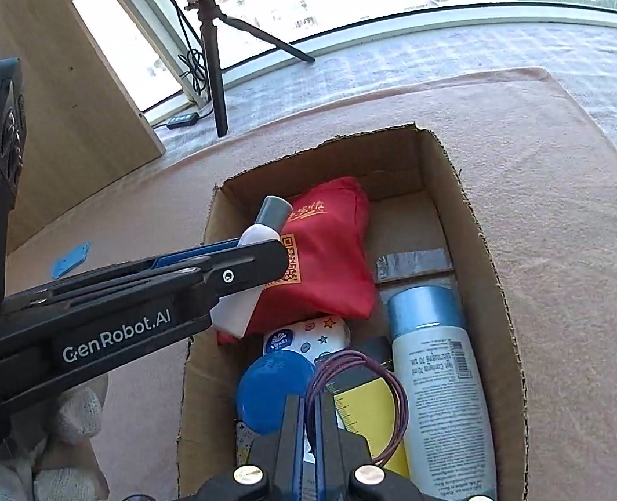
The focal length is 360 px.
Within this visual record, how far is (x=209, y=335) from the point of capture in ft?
0.71

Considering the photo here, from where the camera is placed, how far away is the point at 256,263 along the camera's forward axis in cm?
15.2

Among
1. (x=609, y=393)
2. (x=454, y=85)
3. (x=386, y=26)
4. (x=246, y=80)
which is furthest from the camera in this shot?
(x=246, y=80)

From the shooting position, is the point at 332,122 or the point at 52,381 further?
the point at 332,122

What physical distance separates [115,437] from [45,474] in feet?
0.67

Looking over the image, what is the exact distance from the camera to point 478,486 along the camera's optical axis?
0.13 m

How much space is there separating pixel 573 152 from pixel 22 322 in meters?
0.38

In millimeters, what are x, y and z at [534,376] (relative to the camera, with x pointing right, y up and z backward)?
(137, -70, -174)

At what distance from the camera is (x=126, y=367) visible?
0.29 metres

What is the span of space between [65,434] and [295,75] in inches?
20.96

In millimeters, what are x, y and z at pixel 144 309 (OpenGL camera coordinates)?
(-44, -15, -88)

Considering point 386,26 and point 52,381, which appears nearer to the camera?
point 52,381

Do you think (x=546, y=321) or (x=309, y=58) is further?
(x=309, y=58)

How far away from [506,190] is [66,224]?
25.86 inches

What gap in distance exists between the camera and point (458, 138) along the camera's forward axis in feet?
1.00

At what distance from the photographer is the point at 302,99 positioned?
446 mm

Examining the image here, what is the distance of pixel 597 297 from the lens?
0.18 metres

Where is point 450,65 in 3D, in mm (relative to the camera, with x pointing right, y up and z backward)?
(178, 245, -392)

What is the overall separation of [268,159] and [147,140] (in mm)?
235

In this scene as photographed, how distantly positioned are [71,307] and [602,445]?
0.26 metres

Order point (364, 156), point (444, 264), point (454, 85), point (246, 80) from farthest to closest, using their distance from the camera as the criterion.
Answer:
point (246, 80), point (454, 85), point (364, 156), point (444, 264)

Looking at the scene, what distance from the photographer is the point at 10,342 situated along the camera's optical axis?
0.192 ft

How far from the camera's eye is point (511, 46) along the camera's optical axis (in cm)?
38.9
